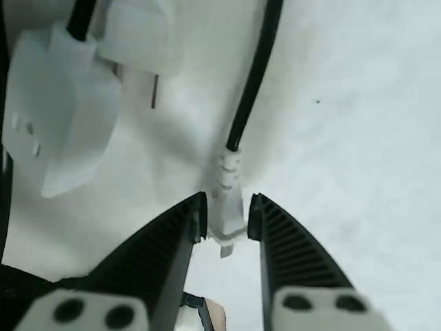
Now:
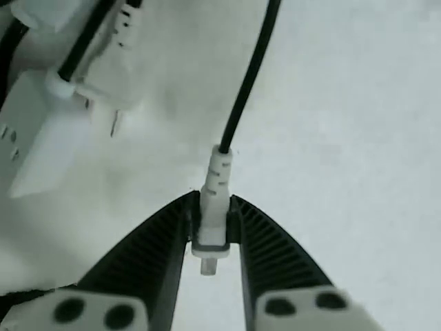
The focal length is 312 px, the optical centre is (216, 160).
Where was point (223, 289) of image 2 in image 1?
hidden
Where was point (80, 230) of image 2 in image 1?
[128, 221]
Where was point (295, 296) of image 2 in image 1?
on the gripper
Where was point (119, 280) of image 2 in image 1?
on the gripper
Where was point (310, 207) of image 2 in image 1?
[418, 191]
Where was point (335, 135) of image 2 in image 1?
out of view
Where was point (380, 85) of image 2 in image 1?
out of view
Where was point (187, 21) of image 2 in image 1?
out of view
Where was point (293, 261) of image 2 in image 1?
on the gripper
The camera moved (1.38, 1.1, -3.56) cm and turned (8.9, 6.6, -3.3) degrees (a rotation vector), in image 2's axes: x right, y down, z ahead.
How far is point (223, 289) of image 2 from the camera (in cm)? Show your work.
Match in image 1: hidden, so can't triangulate
Estimated depth ~ 19.9 cm
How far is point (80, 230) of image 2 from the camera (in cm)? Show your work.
Match in image 1: (128, 221)
Lens distortion: small
Corrected for the turn = (128, 221) rotated by (-8.9, -6.6, 3.3) degrees = (78, 270)
Shift in y = 270 - 230 = 40 px
Pixels from centre = 270 - 160 = 110 px
Depth = (focal length * move down - pixels from centre * move ahead) / shift = (312 * 1.1 - 110 * (-3.56)) / 40 = (343.2 - (-391.6)) / 40 = 734.8 / 40 = 18.4 cm
